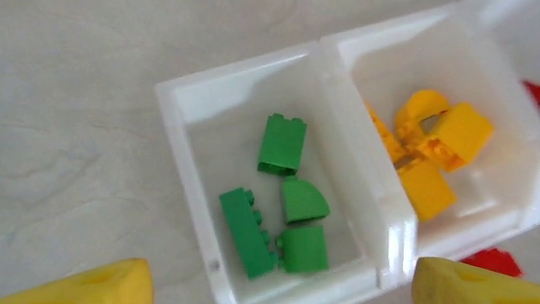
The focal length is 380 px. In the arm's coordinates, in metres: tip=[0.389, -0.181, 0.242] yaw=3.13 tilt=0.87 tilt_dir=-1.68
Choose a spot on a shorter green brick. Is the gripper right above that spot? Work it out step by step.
Shorter green brick: at (282, 143)
Where the gripper would land: (248, 294)
Offset right in the image: about 0.022 m
Offset up in the image: about 0.107 m
Image right, in the arm's axes = (cos(yaw), sin(yaw)) = (cos(3.13), sin(3.13)) = (-1.000, 0.012)
Image up, in the arm's axes = (-sin(yaw), cos(yaw)) = (-0.012, -1.000)
Move = offset right * image right + offset up * image up = 0.022 * (-1.000, 0.012) + 0.107 * (-0.012, -1.000) = (-0.023, -0.107) m
Goal = tip + move = (0.389, -0.181) + (-0.023, -0.107) = (0.366, -0.288) m
Length of the move = sqrt((-0.023)^2 + (-0.107)^2) = 0.109 m
Lined up (within 0.02 m)? 0.109 >= 0.02, so no
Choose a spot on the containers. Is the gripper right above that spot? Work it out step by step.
Containers: at (255, 67)
Where the gripper would land: (248, 294)
Offset right in the image: about -0.003 m
Offset up in the image: about 0.144 m
Image right, in the arm's axes = (cos(yaw), sin(yaw)) = (cos(3.13), sin(3.13)) = (-1.000, 0.012)
Image up, in the arm's axes = (-sin(yaw), cos(yaw)) = (-0.012, -1.000)
Move = offset right * image right + offset up * image up = -0.003 * (-1.000, 0.012) + 0.144 * (-0.012, -1.000) = (0.001, -0.144) m
Goal = tip + move = (0.389, -0.181) + (0.001, -0.144) = (0.390, -0.325) m
Length of the move = sqrt(0.001^2 + (-0.144)^2) = 0.144 m
Lined up (within 0.02 m)? 0.144 >= 0.02, so no
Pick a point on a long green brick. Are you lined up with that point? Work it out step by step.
Long green brick: at (245, 231)
Where the gripper would land: (248, 294)
Offset right in the image: about -0.004 m
Offset up in the image: about 0.041 m
Image right, in the arm's axes = (cos(yaw), sin(yaw)) = (cos(3.13), sin(3.13)) = (-1.000, 0.012)
Image up, in the arm's axes = (-sin(yaw), cos(yaw)) = (-0.012, -1.000)
Move = offset right * image right + offset up * image up = -0.004 * (-1.000, 0.012) + 0.041 * (-0.012, -1.000) = (0.004, -0.041) m
Goal = tip + move = (0.389, -0.181) + (0.004, -0.041) = (0.393, -0.222) m
Length of the move = sqrt(0.004^2 + (-0.041)^2) = 0.041 m
Lined up (within 0.02 m)? 0.041 >= 0.02, so no
